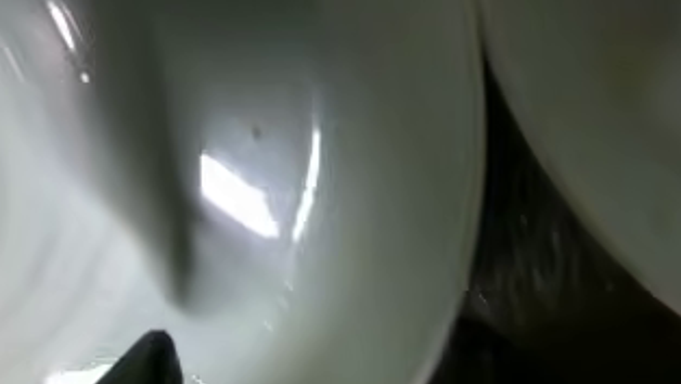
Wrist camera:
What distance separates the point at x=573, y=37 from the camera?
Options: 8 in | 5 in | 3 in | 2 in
3 in
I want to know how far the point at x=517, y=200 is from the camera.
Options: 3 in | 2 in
3 in
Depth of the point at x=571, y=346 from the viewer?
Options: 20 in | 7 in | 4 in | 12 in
4 in
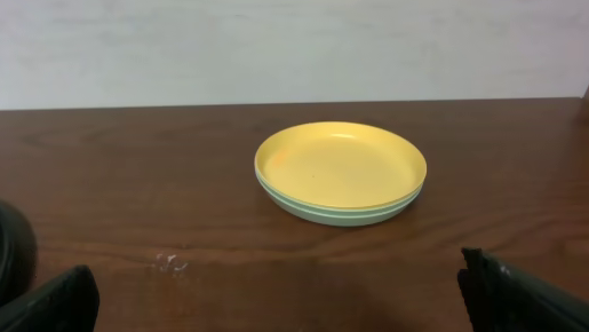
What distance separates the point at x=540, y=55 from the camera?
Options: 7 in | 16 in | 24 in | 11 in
24 in
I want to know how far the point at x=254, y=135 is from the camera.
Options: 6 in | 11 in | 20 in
20 in
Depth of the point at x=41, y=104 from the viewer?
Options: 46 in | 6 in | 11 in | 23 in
23 in
